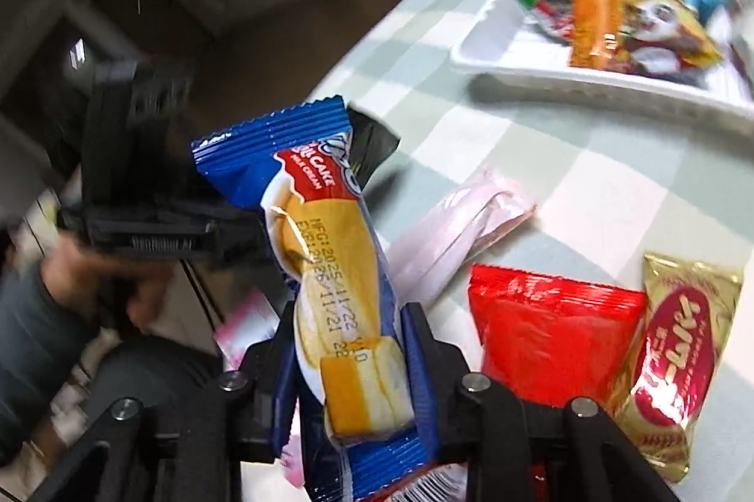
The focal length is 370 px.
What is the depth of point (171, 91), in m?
0.19
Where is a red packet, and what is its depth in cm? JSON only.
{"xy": [550, 332], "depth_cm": 10.9}
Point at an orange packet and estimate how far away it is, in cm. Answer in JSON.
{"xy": [595, 13], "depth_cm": 16.6}
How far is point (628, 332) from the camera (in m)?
0.09
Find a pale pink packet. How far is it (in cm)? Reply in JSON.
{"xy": [463, 235], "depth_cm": 15.9}
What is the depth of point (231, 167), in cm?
11.5
